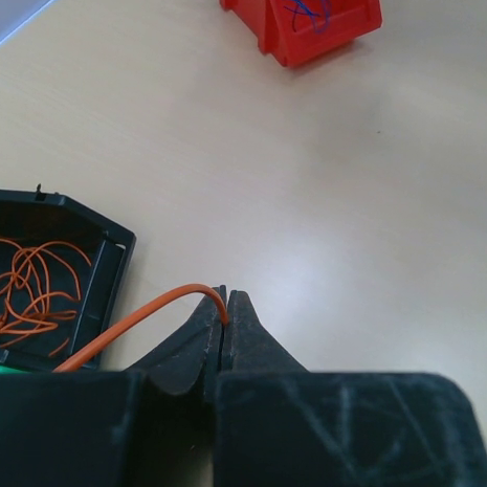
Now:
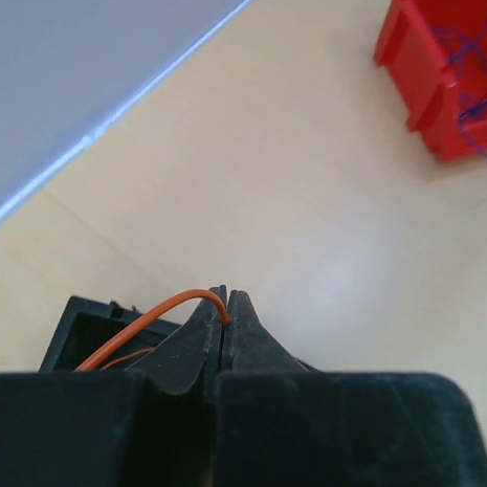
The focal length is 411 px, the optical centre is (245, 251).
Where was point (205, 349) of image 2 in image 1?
on the gripper
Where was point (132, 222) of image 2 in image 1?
out of view
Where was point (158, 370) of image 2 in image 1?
on the gripper
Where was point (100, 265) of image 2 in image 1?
out of view
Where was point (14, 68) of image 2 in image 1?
out of view
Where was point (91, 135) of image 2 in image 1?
out of view
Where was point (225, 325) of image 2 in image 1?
on the gripper
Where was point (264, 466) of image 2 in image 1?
on the gripper
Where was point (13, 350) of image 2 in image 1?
out of view
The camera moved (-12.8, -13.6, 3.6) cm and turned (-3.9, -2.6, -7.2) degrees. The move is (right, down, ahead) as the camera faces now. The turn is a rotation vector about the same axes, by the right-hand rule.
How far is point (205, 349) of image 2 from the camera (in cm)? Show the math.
Match in image 1: it moves with the camera, so can't triangulate
Depth ≈ 8.9 cm
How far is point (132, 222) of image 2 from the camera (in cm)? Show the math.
Match in image 1: out of view, so can't triangulate
Depth ≈ 37.3 cm
